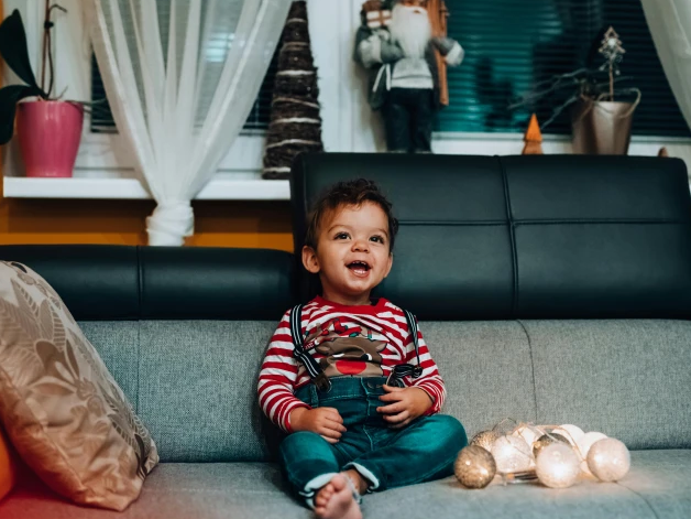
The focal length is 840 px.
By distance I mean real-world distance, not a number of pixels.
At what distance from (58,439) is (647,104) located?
2.24 metres

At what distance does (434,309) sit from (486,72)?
1111 mm

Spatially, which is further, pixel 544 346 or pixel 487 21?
pixel 487 21

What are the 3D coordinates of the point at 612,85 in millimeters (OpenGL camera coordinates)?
(833, 543, -2617)

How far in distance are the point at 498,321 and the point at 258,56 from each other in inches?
40.1

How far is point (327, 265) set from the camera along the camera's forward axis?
1.81m

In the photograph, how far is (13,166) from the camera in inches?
97.1

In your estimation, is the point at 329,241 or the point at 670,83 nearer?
the point at 329,241

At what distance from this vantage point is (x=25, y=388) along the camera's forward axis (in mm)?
1292

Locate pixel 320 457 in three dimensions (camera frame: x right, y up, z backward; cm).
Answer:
(-4, -34, -146)

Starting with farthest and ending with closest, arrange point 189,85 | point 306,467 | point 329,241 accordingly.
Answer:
1. point 189,85
2. point 329,241
3. point 306,467

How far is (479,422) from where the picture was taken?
6.09 ft

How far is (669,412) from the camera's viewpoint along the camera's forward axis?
1921 mm

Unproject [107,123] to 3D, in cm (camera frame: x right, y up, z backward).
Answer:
(-73, 41, -256)

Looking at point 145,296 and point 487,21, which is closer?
point 145,296

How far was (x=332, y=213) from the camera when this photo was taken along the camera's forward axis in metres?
1.83

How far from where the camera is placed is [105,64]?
2.32m

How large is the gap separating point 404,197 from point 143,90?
0.87 metres

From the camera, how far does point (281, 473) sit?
1.64 metres

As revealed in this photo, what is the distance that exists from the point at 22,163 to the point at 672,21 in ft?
6.56

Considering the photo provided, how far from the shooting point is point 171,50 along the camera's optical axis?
2323mm

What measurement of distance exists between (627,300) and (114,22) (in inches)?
60.7

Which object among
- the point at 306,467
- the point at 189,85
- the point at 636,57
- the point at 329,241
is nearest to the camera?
the point at 306,467
